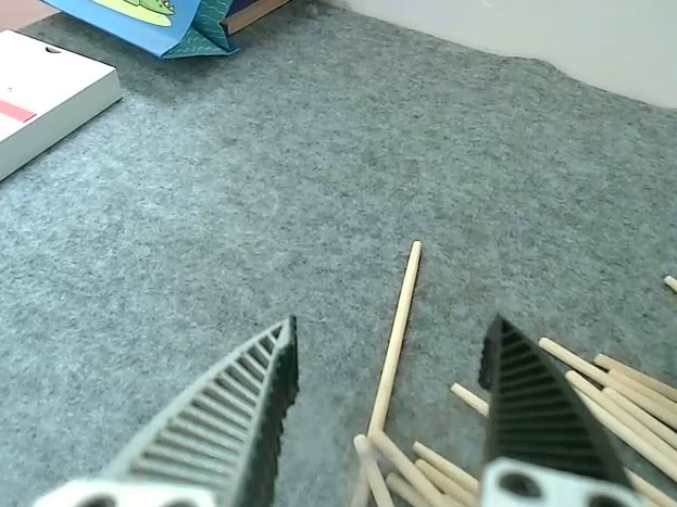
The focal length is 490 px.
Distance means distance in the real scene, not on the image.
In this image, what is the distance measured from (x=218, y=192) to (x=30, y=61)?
0.16 meters

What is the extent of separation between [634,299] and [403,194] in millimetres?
136

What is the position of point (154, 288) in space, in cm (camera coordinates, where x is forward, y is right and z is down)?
(24.1, -9.0, 1.7)

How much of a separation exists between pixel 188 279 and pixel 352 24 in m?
0.30

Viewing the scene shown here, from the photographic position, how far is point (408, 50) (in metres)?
0.42

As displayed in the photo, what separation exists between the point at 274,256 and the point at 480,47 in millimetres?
291

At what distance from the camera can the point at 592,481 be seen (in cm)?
7.5

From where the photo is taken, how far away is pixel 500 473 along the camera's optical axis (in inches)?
2.93

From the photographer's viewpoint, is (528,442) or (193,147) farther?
(193,147)

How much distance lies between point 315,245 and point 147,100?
0.18 metres

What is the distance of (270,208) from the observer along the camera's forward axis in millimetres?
283

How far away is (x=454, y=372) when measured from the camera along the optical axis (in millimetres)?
223

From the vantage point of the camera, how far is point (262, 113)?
1.125ft

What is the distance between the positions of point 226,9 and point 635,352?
1.114 feet

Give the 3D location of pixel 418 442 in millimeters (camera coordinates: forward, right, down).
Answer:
(202, 33, 77)

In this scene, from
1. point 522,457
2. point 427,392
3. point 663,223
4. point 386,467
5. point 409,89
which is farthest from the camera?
point 409,89

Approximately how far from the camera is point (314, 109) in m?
0.35

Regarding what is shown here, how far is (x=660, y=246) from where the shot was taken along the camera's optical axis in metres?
0.29

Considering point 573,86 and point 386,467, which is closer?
point 386,467

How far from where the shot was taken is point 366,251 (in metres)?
0.27

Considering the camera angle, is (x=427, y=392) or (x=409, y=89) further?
(x=409, y=89)

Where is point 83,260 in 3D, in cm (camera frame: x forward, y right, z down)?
(24.9, -13.0, 0.3)

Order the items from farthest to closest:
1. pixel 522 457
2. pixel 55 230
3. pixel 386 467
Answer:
1. pixel 55 230
2. pixel 386 467
3. pixel 522 457
